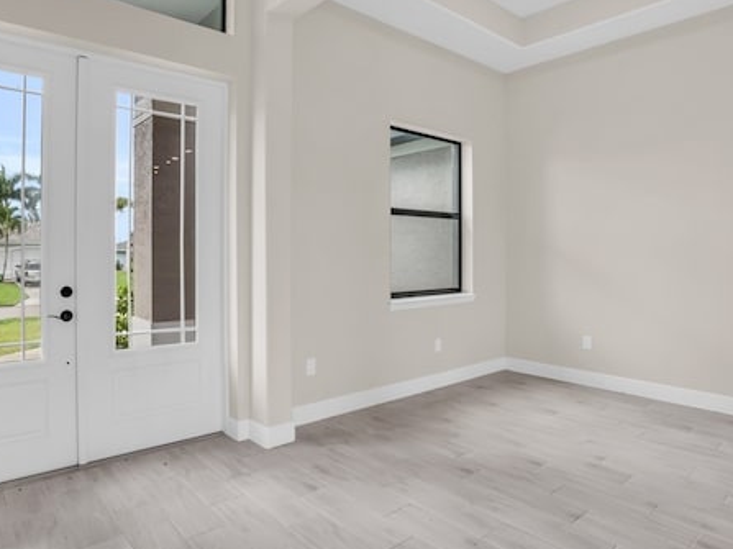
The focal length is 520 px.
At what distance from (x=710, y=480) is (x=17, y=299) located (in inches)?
151

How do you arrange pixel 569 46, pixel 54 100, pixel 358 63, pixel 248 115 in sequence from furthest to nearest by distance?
pixel 569 46 → pixel 358 63 → pixel 248 115 → pixel 54 100

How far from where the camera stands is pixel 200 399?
130 inches

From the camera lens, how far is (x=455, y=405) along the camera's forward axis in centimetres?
428

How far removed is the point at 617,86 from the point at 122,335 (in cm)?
444

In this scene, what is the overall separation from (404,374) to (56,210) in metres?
2.94

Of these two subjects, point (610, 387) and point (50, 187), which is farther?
point (610, 387)

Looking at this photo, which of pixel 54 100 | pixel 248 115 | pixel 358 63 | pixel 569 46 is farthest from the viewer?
pixel 569 46

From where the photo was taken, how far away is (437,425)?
12.4 ft

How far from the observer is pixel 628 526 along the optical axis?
251 centimetres

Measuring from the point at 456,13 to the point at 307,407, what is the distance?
10.4 feet

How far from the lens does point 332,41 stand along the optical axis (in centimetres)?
380

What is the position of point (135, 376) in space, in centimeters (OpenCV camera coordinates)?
(-138, 60, 300)

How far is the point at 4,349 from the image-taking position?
8.28 ft

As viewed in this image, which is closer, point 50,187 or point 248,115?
point 50,187

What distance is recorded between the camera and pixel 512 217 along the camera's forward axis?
17.9 feet

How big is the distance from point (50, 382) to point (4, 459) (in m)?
0.42

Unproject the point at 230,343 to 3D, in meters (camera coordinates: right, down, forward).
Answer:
(-0.90, 0.45, 3.38)

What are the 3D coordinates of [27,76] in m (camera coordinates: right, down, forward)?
(-1.78, -1.04, 2.53)

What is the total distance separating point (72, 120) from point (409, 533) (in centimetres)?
269

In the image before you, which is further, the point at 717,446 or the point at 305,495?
the point at 717,446

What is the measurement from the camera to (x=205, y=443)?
3236 millimetres

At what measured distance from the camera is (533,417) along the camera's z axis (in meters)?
4.04
